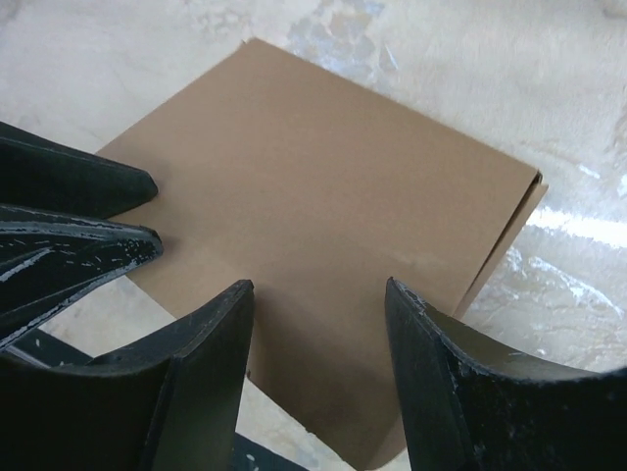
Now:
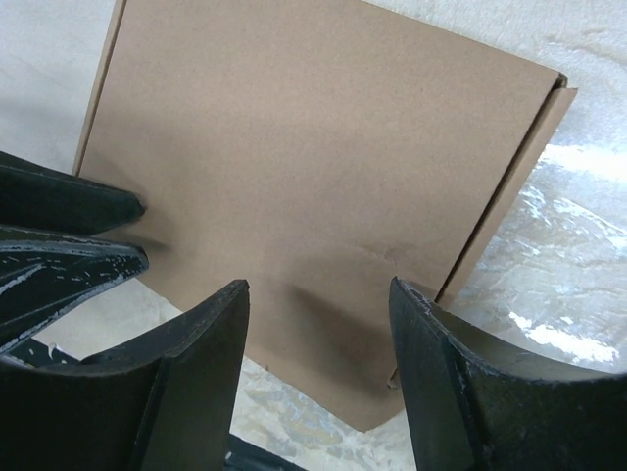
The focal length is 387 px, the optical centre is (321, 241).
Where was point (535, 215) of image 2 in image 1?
[515, 269]
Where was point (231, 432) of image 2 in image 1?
[263, 444]
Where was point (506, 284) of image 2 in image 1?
[494, 321]
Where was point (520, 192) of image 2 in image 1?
[503, 251]
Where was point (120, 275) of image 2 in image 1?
moved
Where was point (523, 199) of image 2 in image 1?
[506, 256]
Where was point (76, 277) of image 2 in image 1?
moved
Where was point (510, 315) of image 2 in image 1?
hidden
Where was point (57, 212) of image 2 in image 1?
moved
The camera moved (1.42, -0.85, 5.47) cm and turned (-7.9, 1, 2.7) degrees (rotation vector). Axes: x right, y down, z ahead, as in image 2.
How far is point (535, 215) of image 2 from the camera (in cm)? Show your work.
Match in image 1: (515, 269)
Lens distortion: small
Corrected for the turn = (515, 269) rotated by (7.9, -1, -2.7) degrees = (507, 207)
Shift in x = 507 - 535 = -28 px
Pixels from centre = 507 - 321 = 186 px
Depth = (focal length * move right - pixels from centre * move ahead) / shift = (387 * 1.42 - 186 * 5.47) / (-28) = (549.54 - 1017.42) / (-28) = -467.88 / (-28) = 16.7 cm
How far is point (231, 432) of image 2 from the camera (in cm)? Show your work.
Match in image 1: (263, 444)
Lens distortion: small
Corrected for the turn = (263, 444) rotated by (7.9, -1, -2.7) degrees = (268, 383)
Shift in y = 383 - 432 = -49 px
Pixels from centre = 383 - 241 = 142 px
Depth = (focal length * move down - pixels from centre * move ahead) / shift = (387 * (-0.85) - 142 * 5.47) / (-49) = (-328.95 - 776.74) / (-49) = -1105.69 / (-49) = 22.6 cm
